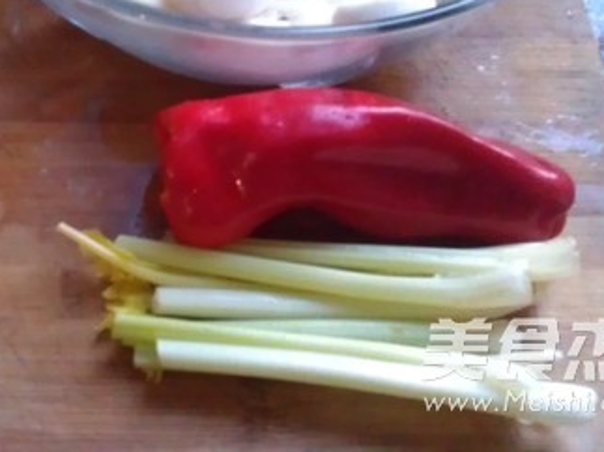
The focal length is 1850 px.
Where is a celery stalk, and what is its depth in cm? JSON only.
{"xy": [374, 378], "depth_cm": 64.4}
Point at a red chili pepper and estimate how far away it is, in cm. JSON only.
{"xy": [350, 170], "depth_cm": 67.4}
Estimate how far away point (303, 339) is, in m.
0.654
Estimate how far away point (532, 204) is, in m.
0.671
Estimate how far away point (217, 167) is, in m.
0.671
